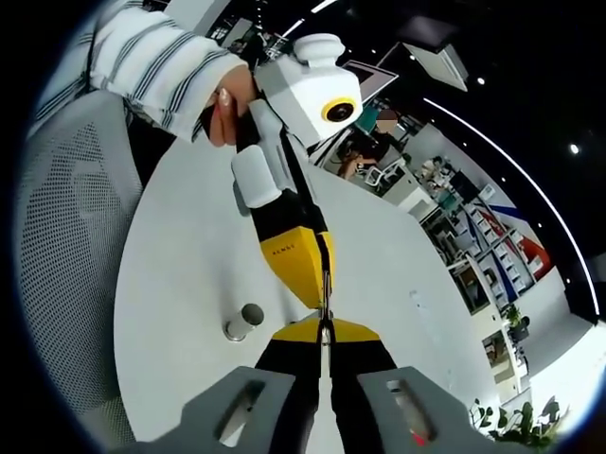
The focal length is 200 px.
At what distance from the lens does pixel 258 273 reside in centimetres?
25.0

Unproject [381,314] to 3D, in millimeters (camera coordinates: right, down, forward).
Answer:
(121, 153, 341)

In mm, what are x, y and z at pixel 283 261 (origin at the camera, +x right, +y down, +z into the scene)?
(-18, 16, 111)

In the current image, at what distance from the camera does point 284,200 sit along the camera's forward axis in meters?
0.11

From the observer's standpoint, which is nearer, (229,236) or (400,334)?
(229,236)

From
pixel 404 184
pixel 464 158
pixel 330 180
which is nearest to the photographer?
pixel 330 180

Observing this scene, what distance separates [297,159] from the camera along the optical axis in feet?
0.49

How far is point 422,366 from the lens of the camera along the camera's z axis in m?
0.30

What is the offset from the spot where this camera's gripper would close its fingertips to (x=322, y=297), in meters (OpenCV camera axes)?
(0.000, -0.023, -0.011)

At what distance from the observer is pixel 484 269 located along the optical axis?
3452mm

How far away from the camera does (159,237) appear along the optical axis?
0.19 metres

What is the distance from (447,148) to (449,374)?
5887 millimetres

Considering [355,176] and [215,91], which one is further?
[355,176]

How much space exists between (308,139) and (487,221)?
5.46m

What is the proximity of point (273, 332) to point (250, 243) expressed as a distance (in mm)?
127

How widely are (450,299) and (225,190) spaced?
2.697ft

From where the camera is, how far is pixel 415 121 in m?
4.83

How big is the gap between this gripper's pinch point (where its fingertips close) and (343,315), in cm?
18.0

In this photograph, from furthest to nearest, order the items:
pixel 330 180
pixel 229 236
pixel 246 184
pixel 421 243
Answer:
1. pixel 421 243
2. pixel 330 180
3. pixel 229 236
4. pixel 246 184

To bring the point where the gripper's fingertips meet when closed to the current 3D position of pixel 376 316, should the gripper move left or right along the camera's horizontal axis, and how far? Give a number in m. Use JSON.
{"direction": "right", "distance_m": 0.105}

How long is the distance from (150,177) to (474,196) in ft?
13.94

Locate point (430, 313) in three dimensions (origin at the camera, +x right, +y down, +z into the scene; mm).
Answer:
(315, 223, 459)

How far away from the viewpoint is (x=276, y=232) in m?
0.11

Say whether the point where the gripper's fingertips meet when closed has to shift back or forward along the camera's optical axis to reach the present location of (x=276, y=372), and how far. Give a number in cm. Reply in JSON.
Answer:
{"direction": "back", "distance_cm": 6.7}

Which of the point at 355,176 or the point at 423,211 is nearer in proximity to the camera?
the point at 355,176

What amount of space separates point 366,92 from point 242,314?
692mm

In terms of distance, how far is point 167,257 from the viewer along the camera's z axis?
18.3 centimetres
